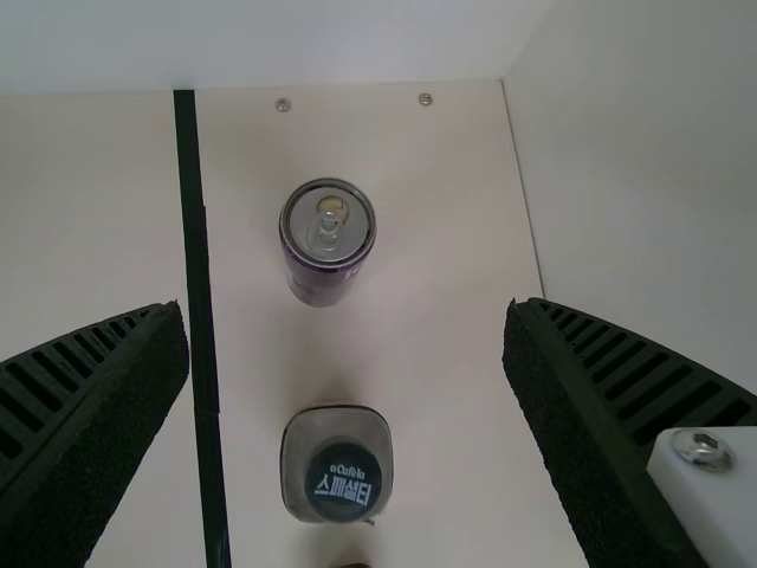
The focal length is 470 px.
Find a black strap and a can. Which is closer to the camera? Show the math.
Black strap: at (191, 180), depth: about 41.1 cm
Can: at (327, 221), depth: about 26.7 cm
Depths: 26.7 < 41.1
Closer to the camera: can
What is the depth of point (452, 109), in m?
0.465
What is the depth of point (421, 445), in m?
0.398
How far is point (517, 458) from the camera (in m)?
0.409
